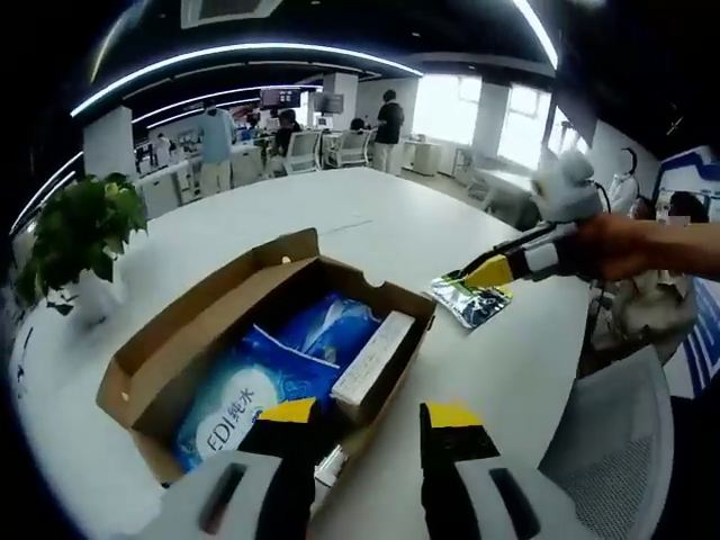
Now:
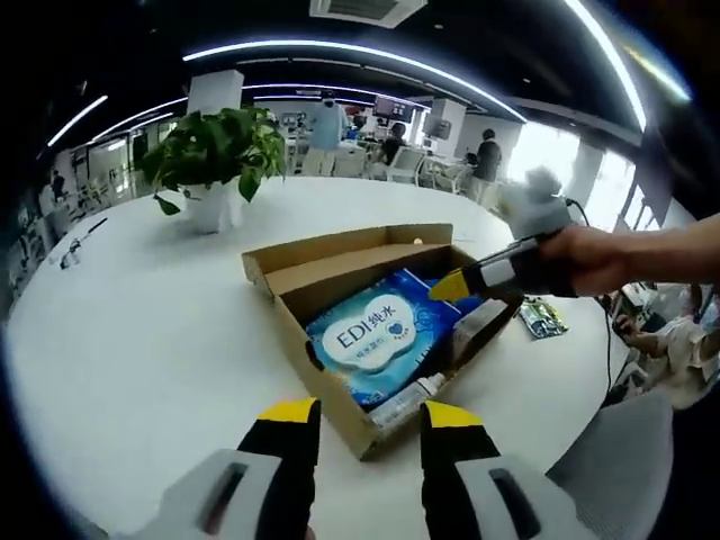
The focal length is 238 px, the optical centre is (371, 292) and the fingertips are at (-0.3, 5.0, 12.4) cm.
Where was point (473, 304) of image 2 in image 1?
[362, 338]
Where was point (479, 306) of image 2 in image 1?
[374, 335]
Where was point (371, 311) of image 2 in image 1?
[229, 400]
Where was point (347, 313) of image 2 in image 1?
[208, 408]
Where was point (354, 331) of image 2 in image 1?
[220, 431]
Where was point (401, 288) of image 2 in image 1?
[256, 355]
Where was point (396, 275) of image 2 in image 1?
[245, 339]
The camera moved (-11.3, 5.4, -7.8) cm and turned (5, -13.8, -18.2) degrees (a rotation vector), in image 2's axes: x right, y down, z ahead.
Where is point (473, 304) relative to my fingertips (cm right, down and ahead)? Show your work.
In image 1: (362, 338)
Lens distortion: too large to triangulate
Depth by eye ≈ 30.2 cm
Right of the camera ≈ 13.9 cm
Down from the camera ≈ 1.6 cm
From the fingertips = (right, down, depth) − fingertips = (13.9, 1.6, 30.2) − (-0.3, 5.0, 12.4) = (14.2, -3.4, 17.8) cm
Between the fingers? no
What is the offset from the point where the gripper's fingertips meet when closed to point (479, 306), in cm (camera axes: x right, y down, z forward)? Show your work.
In image 1: (374, 335)
Lens distortion: too large to triangulate
Depth by eye ≈ 29.6 cm
Right of the camera ≈ 14.6 cm
Down from the camera ≈ 1.9 cm
From the fingertips = (right, down, depth) − fingertips = (14.6, 1.9, 29.6) − (-0.3, 5.0, 12.4) = (14.9, -3.1, 17.2) cm
Between the fingers? no
